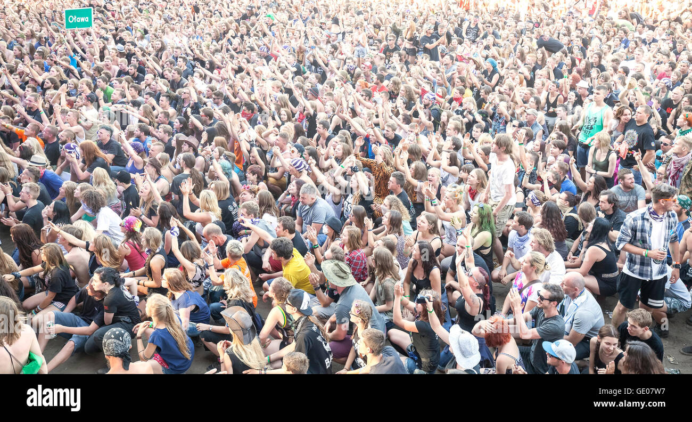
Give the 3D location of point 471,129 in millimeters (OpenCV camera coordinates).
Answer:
(2221, -1442, 10367)

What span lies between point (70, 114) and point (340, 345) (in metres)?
6.85

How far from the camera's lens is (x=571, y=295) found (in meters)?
5.24

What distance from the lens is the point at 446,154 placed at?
26.8ft

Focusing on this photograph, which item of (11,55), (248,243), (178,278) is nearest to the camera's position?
(178,278)

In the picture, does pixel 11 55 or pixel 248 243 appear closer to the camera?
pixel 248 243

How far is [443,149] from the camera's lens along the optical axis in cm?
845

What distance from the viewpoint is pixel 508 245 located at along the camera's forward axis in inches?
265

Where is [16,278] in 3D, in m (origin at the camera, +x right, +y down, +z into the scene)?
(-3.45, 0.71, 6.16)

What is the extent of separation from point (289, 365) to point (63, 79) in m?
11.1

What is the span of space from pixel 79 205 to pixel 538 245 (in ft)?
18.7

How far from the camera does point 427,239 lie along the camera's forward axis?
20.6 ft

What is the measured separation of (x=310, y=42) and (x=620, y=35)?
8335 millimetres

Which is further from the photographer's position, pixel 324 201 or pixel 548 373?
pixel 324 201

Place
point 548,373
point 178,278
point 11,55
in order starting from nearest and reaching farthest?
point 548,373, point 178,278, point 11,55

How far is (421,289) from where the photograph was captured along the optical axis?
18.8 feet

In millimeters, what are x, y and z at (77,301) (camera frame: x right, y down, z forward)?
(-2733, 926, 5992)

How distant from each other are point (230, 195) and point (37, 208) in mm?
2346

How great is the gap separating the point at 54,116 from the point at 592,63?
37.5 ft

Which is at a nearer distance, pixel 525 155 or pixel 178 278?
pixel 178 278

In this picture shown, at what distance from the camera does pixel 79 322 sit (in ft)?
19.0

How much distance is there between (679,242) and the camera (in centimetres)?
622
